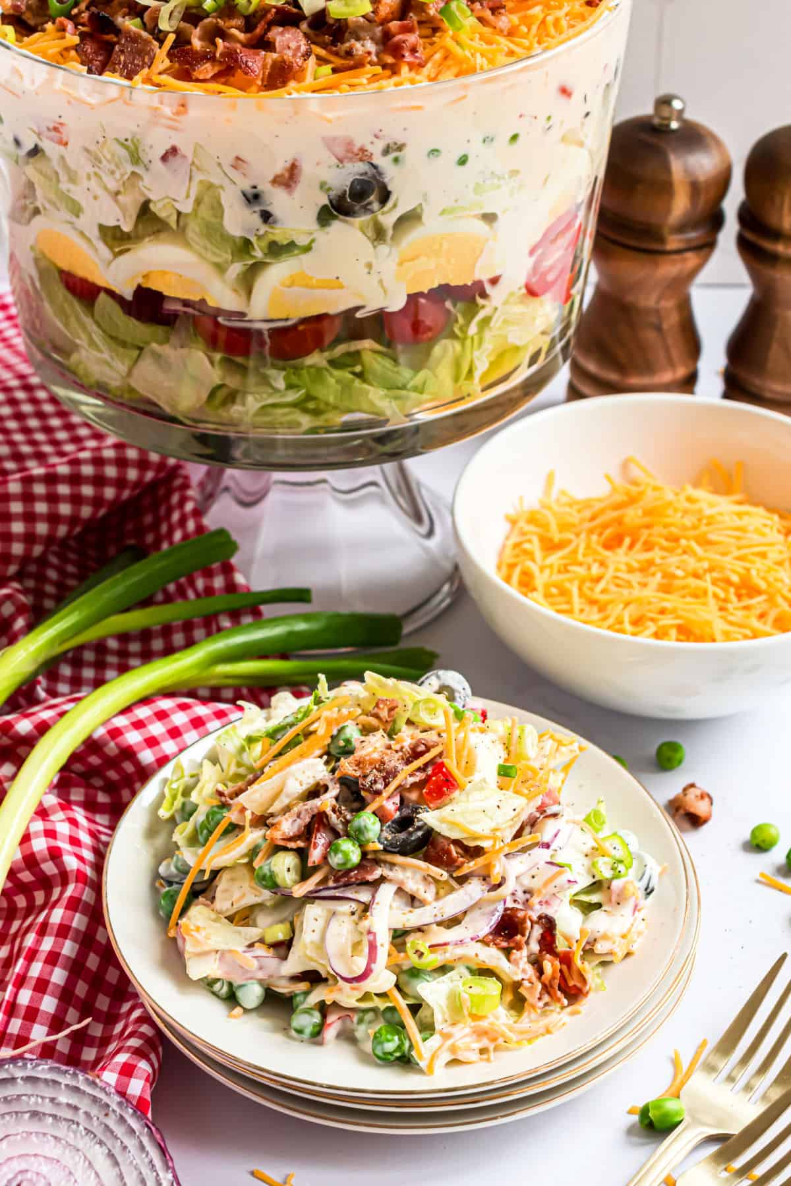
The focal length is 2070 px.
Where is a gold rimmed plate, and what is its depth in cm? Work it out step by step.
Position in the image: (345, 1057)
Opposite edges: (127, 972), (687, 929)
Apparent span = √((687 - 127)² + (972 - 929)²) = 562 px
Real span ≈ 18.8 cm
Distance from the camera = focal length · real span / apparent span = 2070 · 18.8 / 562 = 69.2 cm
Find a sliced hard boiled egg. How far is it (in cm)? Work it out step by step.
Position in the image: (175, 273)
Opposite edges: (118, 255), (244, 296)
Apparent span = √((244 - 118)² + (296 - 255)²) = 133 px
Real span ≈ 4.7 cm
Distance from the camera = focal length · real span / apparent span = 2070 · 4.7 / 133 = 73.2 cm
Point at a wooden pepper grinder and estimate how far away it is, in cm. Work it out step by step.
Position in the image: (651, 254)
Opposite edges: (625, 389), (682, 100)
Apparent span = √((682 - 625)² + (389 - 100)²) = 295 px
Real span ≈ 13.8 cm
Distance from the camera = focal length · real span / apparent span = 2070 · 13.8 / 295 = 96.8 cm
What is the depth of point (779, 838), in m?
0.800
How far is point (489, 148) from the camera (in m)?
0.728
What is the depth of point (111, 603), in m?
0.862
